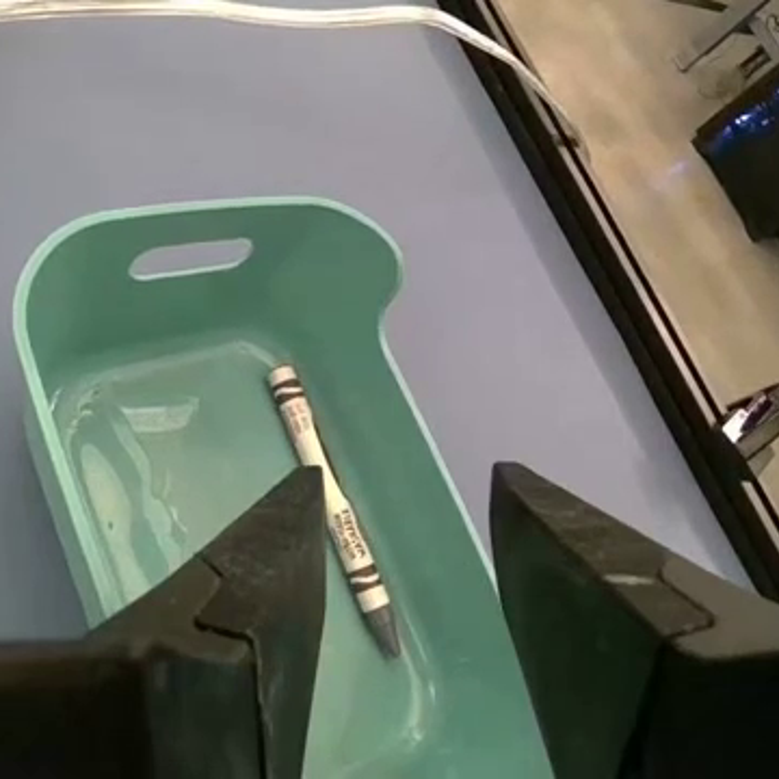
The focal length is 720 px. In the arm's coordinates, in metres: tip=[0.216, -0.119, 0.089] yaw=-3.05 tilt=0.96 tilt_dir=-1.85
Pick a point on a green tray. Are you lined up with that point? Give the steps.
Green tray: at (152, 353)
Where the gripper would land if it went straight down: (204, 624)
Gap right in the image ≈ -0.025 m
Gap up in the image ≈ 0.074 m
Image right, in the arm's axes = (cos(yaw), sin(yaw)) = (cos(-3.05), sin(-3.05)) = (-0.996, -0.091)
Image up, in the arm's axes = (-sin(yaw), cos(yaw)) = (0.091, -0.996)
Move = gap right × image right + gap up × image up = -0.025 × (-0.996, -0.091) + 0.074 × (0.091, -0.996) = (0.032, -0.071) m
Target = tip + move = (0.216, -0.119) + (0.032, -0.071) = (0.248, -0.190) m
Distance to move = √(0.032² + (-0.071)²) = 0.078 m
Lined up (within 0.02 m)? 0.078 ≥ 0.02, so no
